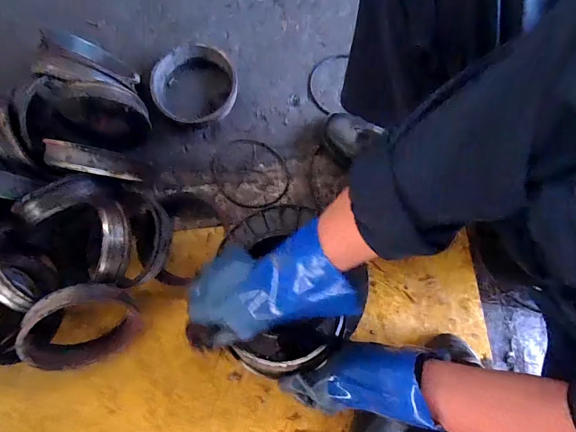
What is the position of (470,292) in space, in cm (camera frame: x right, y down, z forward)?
(34.4, 14.4, 65.9)

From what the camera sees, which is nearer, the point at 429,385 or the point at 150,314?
the point at 429,385

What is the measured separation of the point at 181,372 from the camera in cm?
62.6

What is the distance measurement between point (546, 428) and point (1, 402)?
817 mm

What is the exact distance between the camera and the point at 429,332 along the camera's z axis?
0.633 m

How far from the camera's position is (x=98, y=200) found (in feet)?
1.965

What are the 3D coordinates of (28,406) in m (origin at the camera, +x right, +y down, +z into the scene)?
(-0.464, 0.340, 0.625)

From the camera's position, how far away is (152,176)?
0.713m

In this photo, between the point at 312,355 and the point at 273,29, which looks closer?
the point at 312,355

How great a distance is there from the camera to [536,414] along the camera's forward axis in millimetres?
281

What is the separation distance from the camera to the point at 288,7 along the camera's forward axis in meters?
0.798

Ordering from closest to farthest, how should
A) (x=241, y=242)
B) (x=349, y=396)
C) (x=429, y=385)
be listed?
(x=429, y=385)
(x=349, y=396)
(x=241, y=242)

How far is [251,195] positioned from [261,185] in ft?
0.097

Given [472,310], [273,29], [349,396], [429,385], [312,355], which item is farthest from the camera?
[273,29]

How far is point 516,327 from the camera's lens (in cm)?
63.2

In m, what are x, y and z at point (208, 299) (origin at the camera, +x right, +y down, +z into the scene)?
(-0.095, 0.100, 0.417)

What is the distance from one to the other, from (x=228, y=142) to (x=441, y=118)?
1.776ft

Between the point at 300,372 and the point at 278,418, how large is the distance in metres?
0.252

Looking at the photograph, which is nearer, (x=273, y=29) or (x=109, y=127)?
(x=109, y=127)

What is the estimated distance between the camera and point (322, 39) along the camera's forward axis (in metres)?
0.776

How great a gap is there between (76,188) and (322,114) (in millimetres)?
486

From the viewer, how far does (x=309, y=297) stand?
36.8 centimetres

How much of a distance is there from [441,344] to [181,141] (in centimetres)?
62.4
